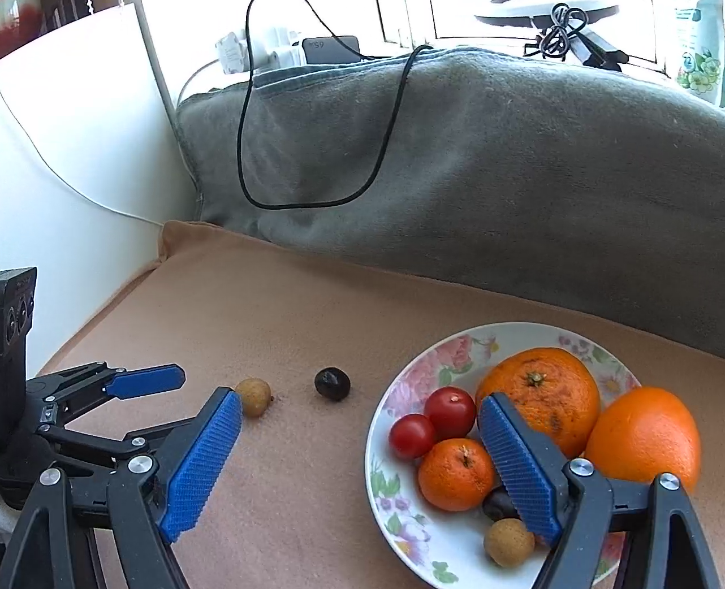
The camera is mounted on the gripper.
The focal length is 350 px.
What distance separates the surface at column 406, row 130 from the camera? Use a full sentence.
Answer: The depth of the surface at column 406, row 130 is 0.224 m.
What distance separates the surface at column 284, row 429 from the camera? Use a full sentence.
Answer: The depth of the surface at column 284, row 429 is 0.228 m.
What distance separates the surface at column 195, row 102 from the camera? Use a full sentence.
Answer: The depth of the surface at column 195, row 102 is 0.350 m.
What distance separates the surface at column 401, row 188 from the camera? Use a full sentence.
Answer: The depth of the surface at column 401, row 188 is 0.246 m.
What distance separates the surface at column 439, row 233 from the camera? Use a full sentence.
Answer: The depth of the surface at column 439, row 233 is 0.246 m.
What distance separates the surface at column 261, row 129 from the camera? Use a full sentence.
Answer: The depth of the surface at column 261, row 129 is 0.280 m.
